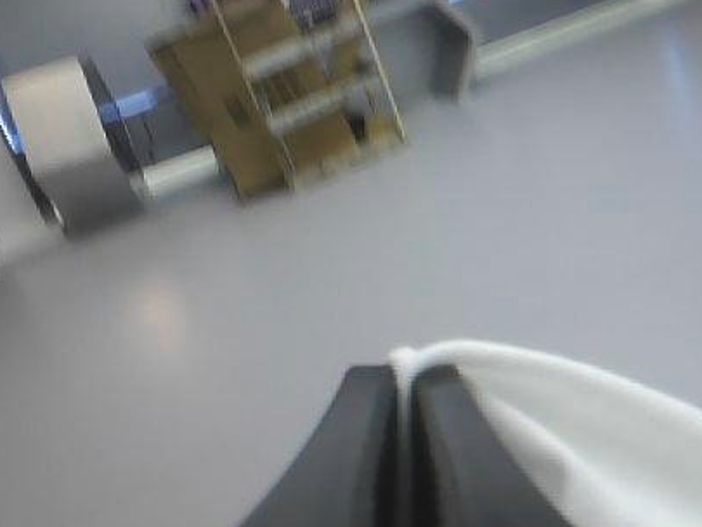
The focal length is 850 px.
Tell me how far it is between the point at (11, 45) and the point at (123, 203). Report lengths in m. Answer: about 1.0m
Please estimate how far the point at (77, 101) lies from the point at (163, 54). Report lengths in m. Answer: about 0.7m
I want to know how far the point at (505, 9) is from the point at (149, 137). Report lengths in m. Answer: about 2.2m
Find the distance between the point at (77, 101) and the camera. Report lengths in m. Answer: about 4.2m
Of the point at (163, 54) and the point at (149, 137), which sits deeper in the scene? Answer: the point at (149, 137)
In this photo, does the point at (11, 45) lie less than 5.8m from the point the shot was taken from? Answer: yes
